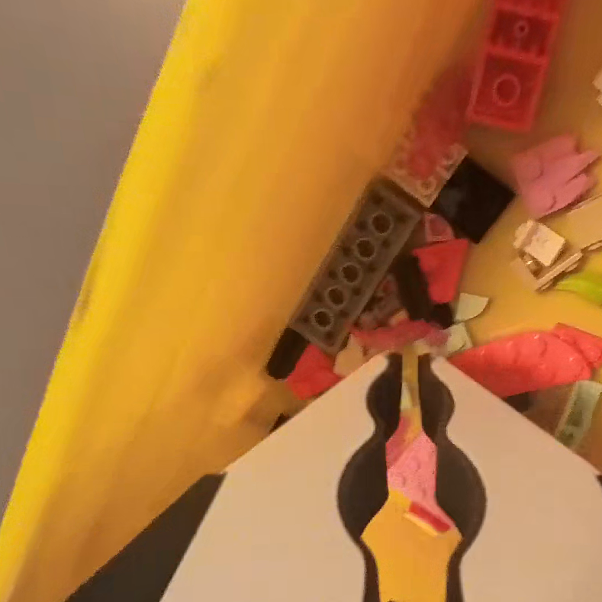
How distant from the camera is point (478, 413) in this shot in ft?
0.34

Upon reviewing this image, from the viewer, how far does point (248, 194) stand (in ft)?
0.33

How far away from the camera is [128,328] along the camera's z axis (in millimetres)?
91

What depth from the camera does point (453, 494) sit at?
0.326 feet
